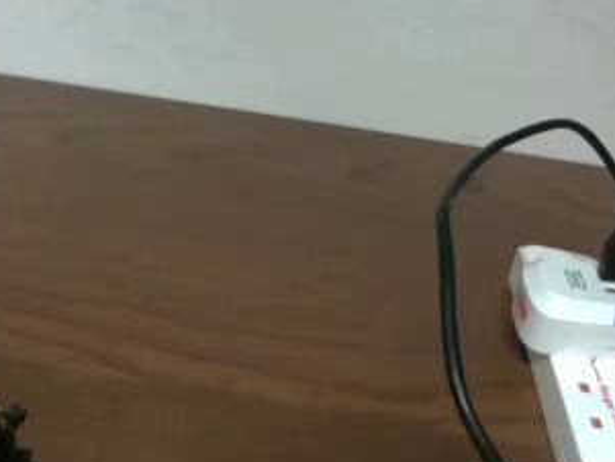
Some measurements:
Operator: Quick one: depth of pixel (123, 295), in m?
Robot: 0.384 m
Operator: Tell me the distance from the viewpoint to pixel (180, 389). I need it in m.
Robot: 0.328 m
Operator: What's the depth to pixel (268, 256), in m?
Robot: 0.432 m
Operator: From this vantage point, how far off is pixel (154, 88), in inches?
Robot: 24.4 in
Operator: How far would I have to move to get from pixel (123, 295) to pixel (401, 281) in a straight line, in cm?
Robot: 17.1 cm
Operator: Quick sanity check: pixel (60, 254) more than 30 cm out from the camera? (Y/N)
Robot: Y
